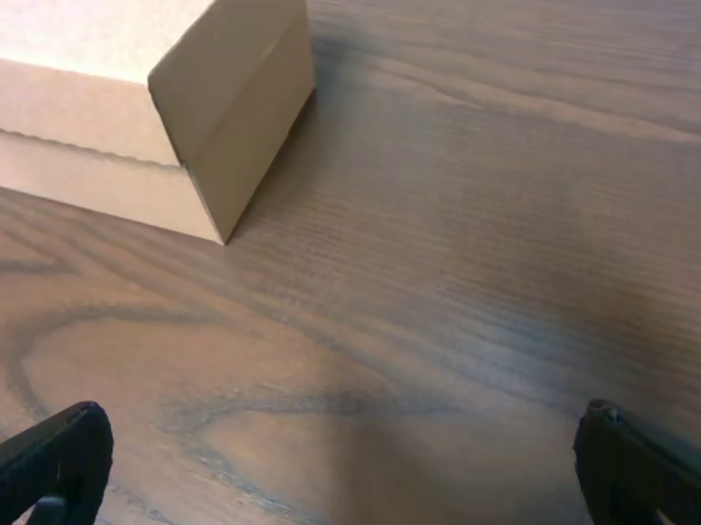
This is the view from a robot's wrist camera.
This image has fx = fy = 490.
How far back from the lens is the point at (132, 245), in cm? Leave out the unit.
25.0
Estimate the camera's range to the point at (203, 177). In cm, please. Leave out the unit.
21.0
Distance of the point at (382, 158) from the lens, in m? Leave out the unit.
0.275
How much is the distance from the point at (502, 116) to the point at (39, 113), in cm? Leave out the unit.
23.8
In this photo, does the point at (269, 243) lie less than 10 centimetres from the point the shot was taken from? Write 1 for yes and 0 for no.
0
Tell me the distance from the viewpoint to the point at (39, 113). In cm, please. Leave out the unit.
19.7
